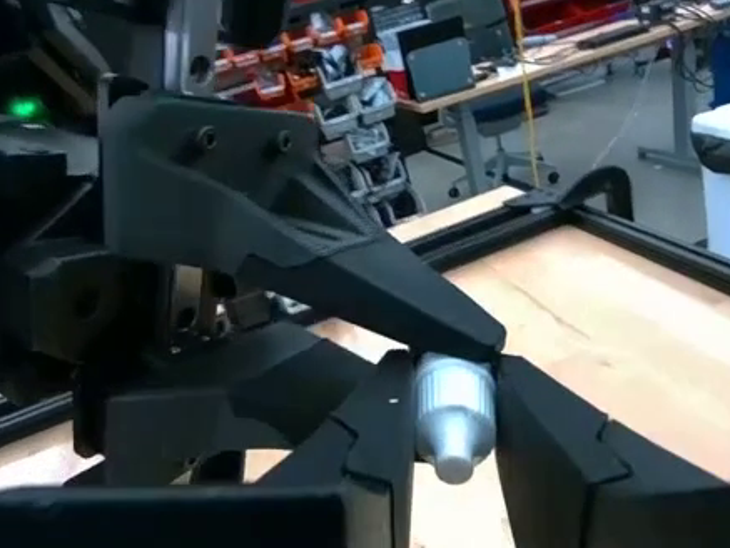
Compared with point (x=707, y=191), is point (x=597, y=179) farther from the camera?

No.

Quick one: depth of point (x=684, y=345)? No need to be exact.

About 38 cm.

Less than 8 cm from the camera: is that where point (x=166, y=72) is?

No.

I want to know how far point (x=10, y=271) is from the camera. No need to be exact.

About 12 cm.

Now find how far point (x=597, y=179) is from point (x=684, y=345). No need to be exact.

About 28 cm.

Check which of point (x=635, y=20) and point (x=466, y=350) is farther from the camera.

Point (x=635, y=20).

